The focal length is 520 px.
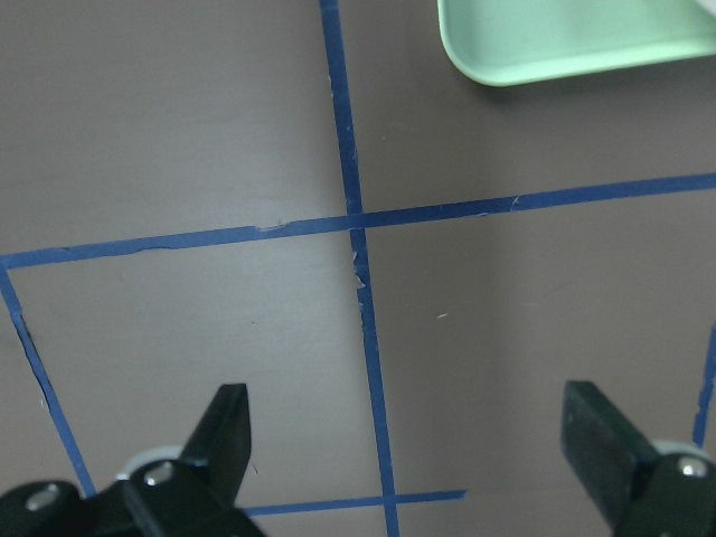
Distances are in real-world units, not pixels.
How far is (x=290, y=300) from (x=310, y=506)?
0.186m

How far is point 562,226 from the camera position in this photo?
33.2cm

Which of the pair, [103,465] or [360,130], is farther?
[103,465]

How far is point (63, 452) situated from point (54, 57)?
0.290 meters

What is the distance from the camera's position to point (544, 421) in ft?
1.282

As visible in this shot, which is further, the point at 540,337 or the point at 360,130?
the point at 540,337

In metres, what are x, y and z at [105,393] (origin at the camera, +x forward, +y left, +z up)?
(0.381, 0.191, -0.092)

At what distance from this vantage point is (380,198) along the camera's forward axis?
32.6cm

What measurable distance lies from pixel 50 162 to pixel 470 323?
286mm

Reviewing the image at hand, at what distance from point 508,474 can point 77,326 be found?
33.8 centimetres

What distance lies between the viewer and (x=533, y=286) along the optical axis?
1.143 ft

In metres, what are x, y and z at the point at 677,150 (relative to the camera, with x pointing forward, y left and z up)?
(0.313, -0.186, 0.070)

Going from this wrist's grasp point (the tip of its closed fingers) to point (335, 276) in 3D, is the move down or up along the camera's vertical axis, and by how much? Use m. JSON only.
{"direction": "up", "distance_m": 0.032}

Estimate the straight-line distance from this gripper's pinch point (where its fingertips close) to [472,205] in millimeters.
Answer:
193

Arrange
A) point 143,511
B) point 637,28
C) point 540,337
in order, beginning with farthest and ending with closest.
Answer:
1. point 540,337
2. point 637,28
3. point 143,511

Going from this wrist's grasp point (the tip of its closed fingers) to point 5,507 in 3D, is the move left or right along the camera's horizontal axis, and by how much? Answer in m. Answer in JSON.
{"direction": "left", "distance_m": 0.074}

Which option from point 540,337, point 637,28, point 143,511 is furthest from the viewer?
point 540,337

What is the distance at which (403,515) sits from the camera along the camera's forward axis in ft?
1.404

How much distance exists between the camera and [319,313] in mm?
356

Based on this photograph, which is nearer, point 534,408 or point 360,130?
point 360,130

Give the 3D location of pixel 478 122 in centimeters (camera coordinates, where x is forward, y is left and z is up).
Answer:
(30.8, -6.5, 8.5)

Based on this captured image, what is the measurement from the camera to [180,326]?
35.9 centimetres

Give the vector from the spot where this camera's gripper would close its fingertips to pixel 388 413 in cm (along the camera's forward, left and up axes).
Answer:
(22.9, -0.5, -7.0)

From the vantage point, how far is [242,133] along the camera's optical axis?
0.310 meters

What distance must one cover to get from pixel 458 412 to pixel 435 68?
0.240m

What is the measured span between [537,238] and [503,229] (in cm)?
2.3

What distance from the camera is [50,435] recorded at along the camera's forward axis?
39.7 cm
